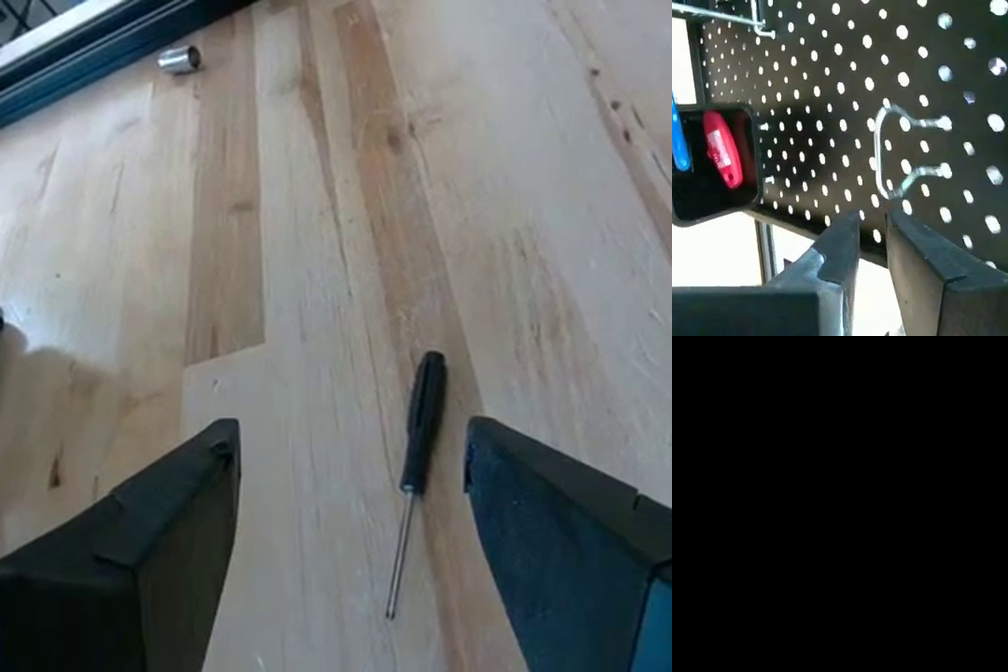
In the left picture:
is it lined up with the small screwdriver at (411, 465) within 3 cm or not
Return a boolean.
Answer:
False
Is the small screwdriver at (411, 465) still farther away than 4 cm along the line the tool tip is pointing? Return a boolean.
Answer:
True
